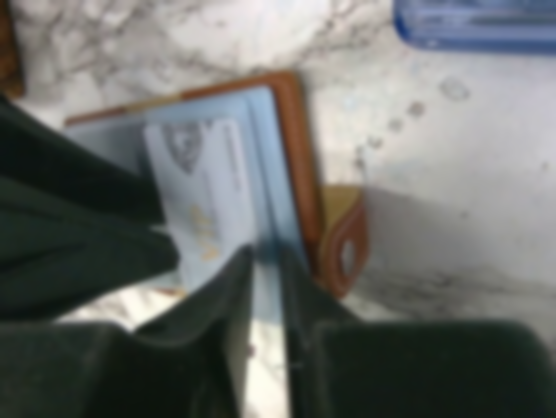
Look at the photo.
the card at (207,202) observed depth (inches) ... 6
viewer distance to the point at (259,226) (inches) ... 6
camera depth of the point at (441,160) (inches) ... 4
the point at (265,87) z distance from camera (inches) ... 5
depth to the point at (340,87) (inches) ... 5
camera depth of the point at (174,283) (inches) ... 8
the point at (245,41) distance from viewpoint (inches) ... 5
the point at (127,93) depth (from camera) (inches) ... 7
